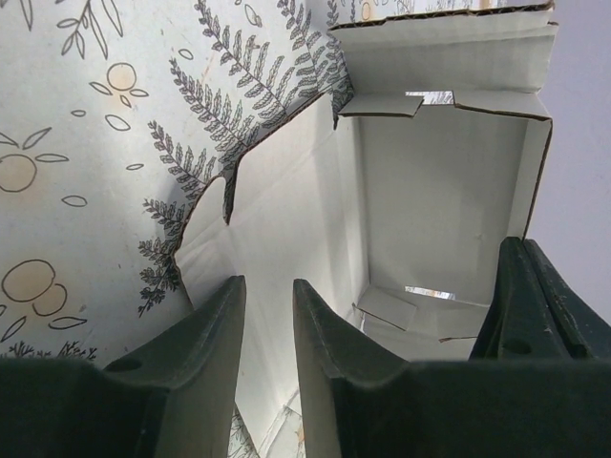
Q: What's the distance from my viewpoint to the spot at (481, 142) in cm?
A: 19.4cm
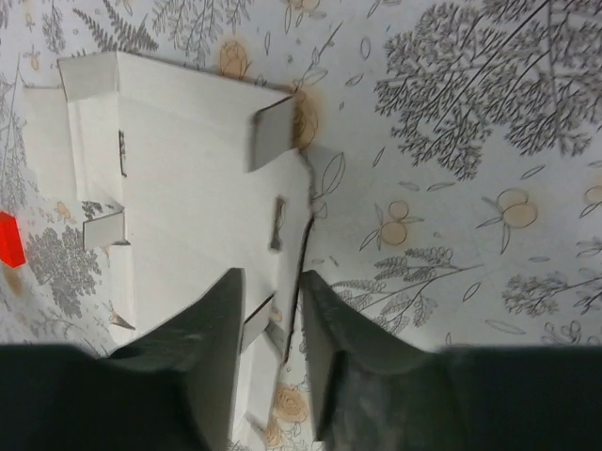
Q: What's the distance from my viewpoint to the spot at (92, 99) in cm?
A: 24.8cm
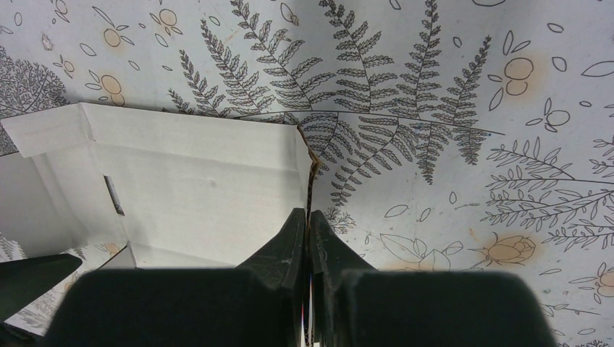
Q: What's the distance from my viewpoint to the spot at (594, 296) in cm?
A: 14.7cm
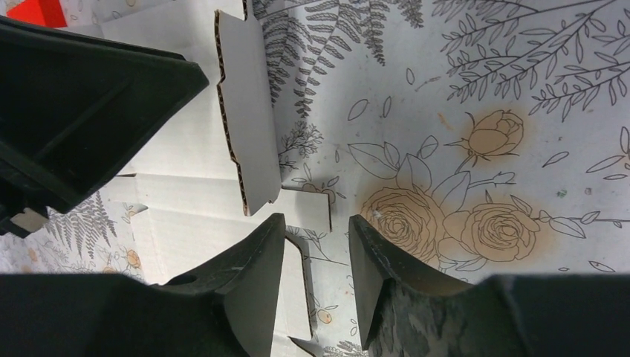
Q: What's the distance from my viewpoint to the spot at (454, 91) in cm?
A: 12.3cm
